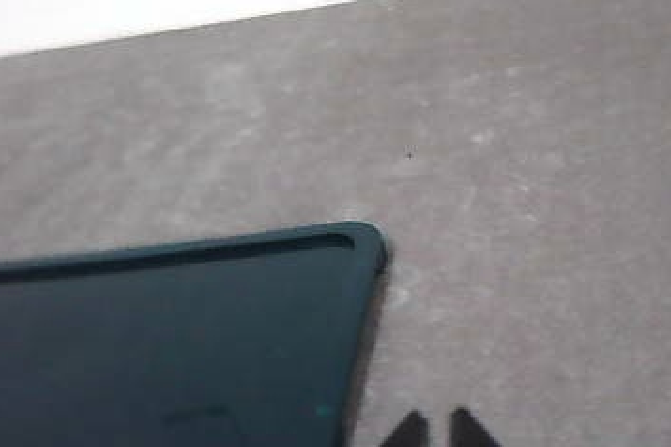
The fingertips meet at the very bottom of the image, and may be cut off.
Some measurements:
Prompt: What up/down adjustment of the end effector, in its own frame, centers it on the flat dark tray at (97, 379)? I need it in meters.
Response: It's 0.107 m down.

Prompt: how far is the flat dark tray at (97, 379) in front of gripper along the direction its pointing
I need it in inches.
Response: 7.7 in ahead.

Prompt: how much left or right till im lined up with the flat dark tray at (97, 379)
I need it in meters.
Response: Approximately 0.135 m left.

